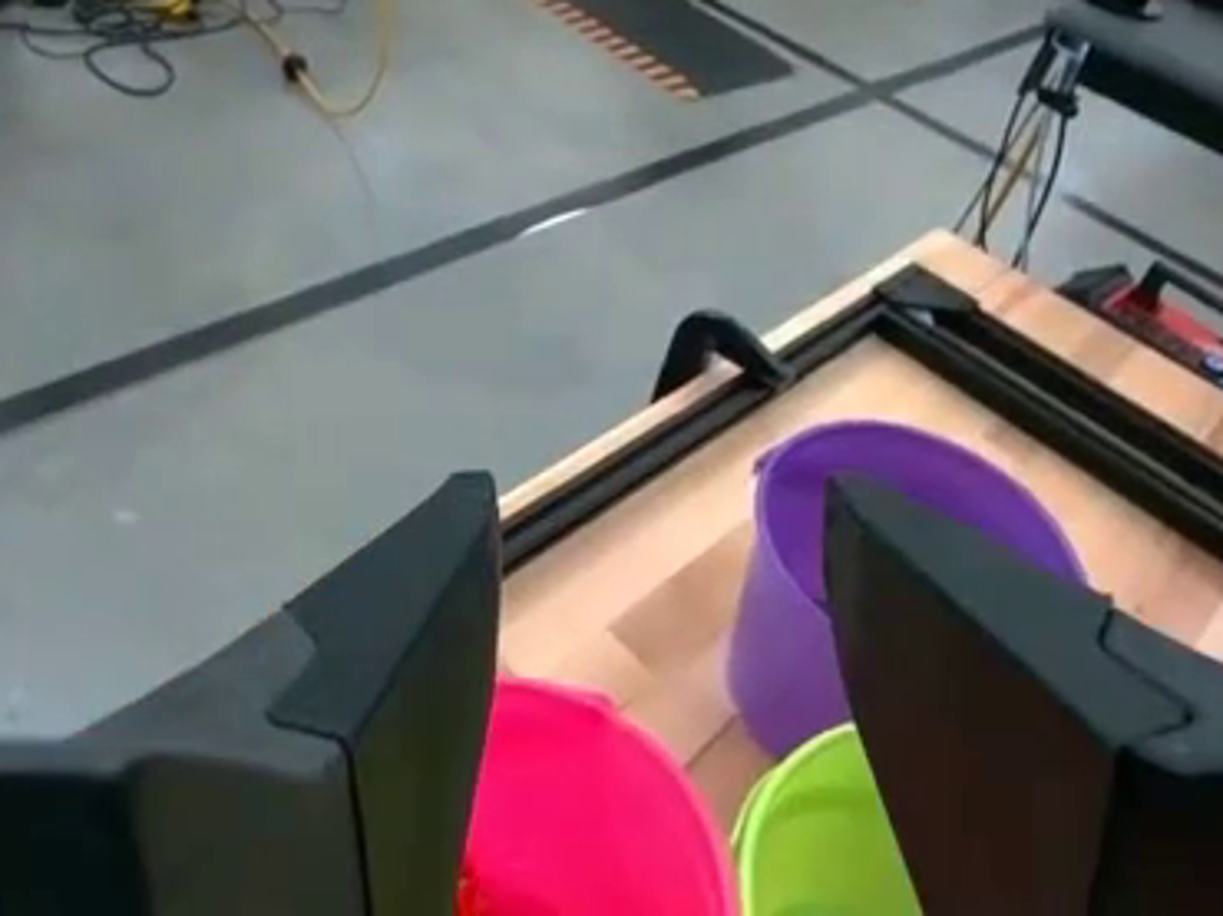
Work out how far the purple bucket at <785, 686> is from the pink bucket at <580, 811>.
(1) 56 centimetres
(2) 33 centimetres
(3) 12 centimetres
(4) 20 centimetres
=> (3) 12 centimetres
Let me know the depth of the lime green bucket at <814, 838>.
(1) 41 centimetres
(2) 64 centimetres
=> (1) 41 centimetres
